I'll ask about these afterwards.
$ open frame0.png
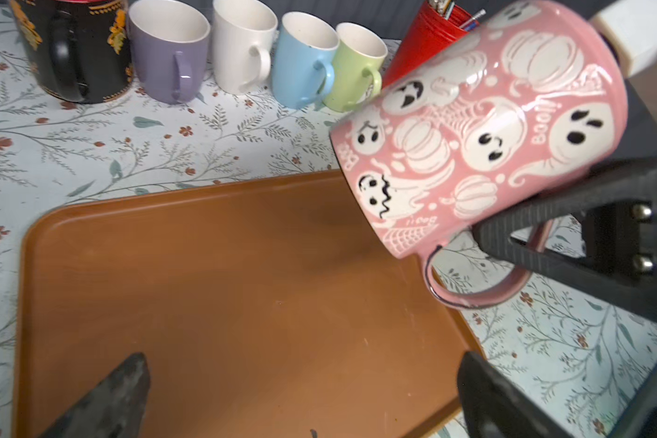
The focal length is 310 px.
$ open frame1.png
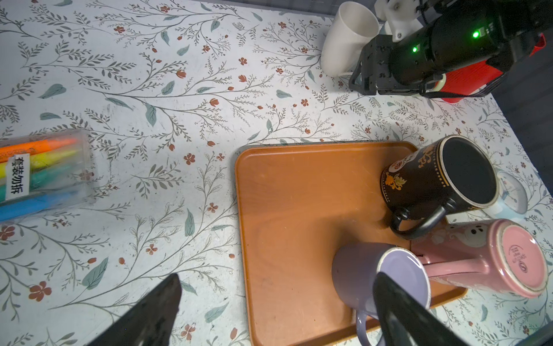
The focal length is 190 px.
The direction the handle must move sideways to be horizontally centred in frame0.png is right.
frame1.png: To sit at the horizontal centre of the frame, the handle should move left.
